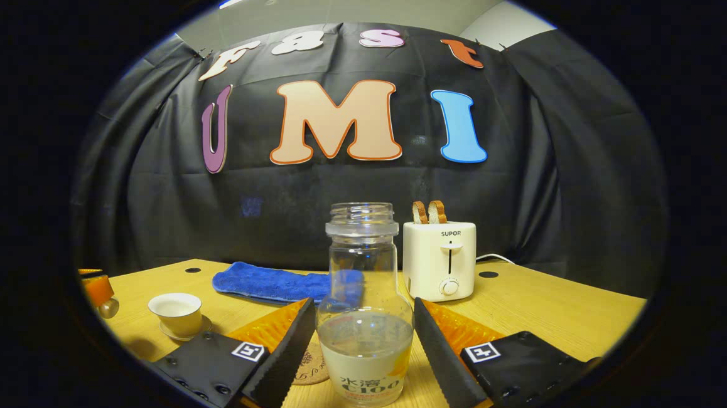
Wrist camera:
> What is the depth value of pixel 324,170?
Approx. 627 mm.
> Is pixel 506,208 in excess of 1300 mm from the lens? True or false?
False.
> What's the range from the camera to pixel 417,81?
Approx. 628 mm.
